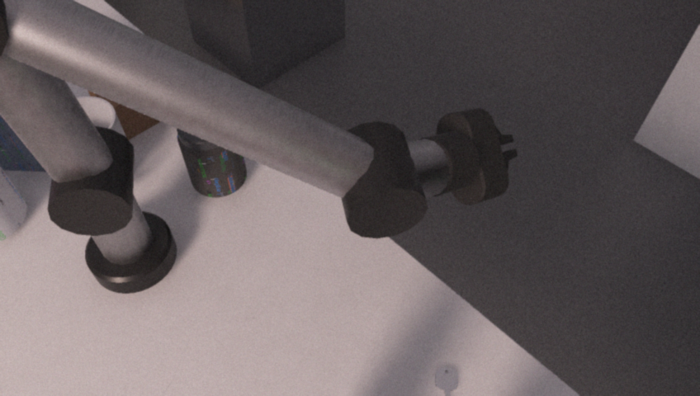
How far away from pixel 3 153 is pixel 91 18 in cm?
44.1

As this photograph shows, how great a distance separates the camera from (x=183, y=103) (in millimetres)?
467

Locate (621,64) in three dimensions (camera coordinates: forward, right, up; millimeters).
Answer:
(2033, 940, 462)

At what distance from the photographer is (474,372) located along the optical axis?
2.111 feet

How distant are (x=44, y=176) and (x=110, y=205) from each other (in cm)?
29.6

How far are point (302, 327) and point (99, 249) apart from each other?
0.849 ft

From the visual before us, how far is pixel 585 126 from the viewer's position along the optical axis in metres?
1.852

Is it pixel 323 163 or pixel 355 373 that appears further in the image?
pixel 355 373

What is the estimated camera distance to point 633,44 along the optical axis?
6.886 ft

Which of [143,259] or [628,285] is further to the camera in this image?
[628,285]

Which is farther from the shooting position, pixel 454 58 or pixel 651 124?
pixel 454 58

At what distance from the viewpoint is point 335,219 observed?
76.7 centimetres

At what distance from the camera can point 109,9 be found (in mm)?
1040

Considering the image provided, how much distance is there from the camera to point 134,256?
68.0 centimetres

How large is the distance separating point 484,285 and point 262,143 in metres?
1.126

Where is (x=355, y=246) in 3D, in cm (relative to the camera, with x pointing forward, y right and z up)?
(74.2, 0.7, -6.1)

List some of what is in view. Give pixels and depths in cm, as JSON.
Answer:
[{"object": "key", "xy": [446, 379], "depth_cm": 63.5}]

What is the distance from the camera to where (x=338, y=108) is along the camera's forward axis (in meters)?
1.895
